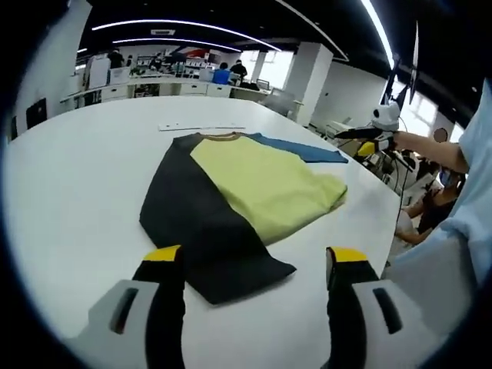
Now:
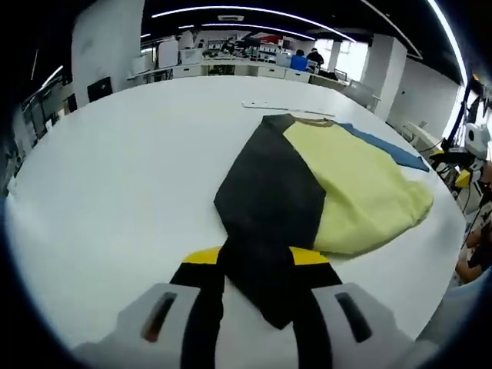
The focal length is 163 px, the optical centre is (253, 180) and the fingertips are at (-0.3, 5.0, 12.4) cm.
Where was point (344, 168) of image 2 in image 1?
[246, 176]
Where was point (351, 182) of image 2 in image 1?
[251, 187]
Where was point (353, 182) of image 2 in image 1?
[253, 187]
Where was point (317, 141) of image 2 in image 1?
[222, 156]
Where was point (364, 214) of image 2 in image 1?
[263, 213]
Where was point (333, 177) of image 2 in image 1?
[232, 186]
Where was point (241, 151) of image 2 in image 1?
[155, 173]
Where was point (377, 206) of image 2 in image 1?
[277, 204]
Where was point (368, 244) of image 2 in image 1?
[271, 236]
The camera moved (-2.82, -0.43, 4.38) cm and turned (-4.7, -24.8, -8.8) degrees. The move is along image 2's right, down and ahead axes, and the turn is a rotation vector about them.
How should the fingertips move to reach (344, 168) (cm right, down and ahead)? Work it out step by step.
Match in image 1: (246, 176)
Lens distortion: too large to triangulate
Depth ≈ 21.8 cm
Right of the camera ≈ 13.7 cm
Down from the camera ≈ -1.8 cm
Offset = (right, down, depth) - fingertips = (13.7, -1.8, 21.8) - (-0.3, 5.0, 12.4) = (14.0, -6.8, 9.4) cm
Between the fingers? no
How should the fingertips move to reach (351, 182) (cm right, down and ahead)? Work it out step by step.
Match in image 1: (251, 187)
Lens distortion: too large to triangulate
Depth ≈ 18.9 cm
Right of the camera ≈ 13.1 cm
Down from the camera ≈ 0.3 cm
Offset = (right, down, depth) - fingertips = (13.1, 0.3, 18.9) - (-0.3, 5.0, 12.4) = (13.4, -4.7, 6.5) cm
Between the fingers? no
